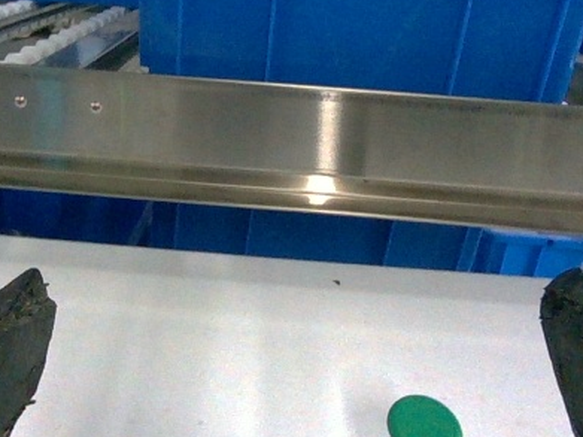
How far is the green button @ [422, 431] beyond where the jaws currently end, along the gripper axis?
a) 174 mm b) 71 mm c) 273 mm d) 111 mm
d
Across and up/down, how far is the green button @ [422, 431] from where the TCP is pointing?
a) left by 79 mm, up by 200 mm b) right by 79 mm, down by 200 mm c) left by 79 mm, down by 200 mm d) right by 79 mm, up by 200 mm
b
